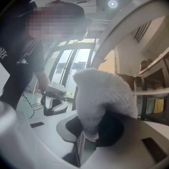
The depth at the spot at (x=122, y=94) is two inches.
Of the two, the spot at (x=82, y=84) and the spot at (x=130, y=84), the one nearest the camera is the spot at (x=82, y=84).
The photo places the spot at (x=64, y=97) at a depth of eight inches.
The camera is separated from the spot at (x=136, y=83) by twenty inches.
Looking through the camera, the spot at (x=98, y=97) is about three inches away.
